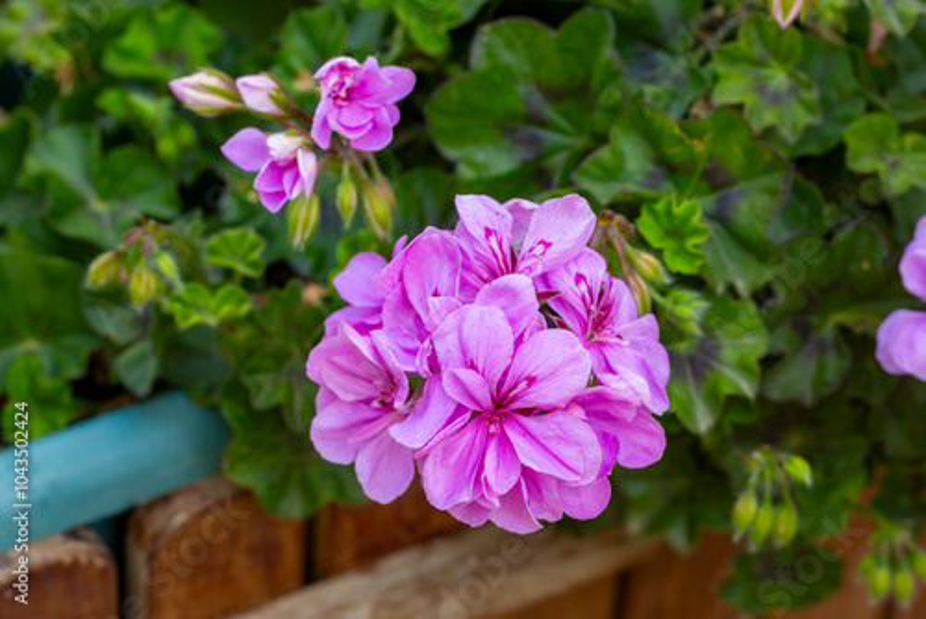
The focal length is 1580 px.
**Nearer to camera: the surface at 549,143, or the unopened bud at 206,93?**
unopened bud at 206,93

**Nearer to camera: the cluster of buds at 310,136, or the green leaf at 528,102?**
cluster of buds

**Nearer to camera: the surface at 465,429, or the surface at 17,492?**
surface at 465,429

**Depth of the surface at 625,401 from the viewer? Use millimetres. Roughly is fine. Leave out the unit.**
388

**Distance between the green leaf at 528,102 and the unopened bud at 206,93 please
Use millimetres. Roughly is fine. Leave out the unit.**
123

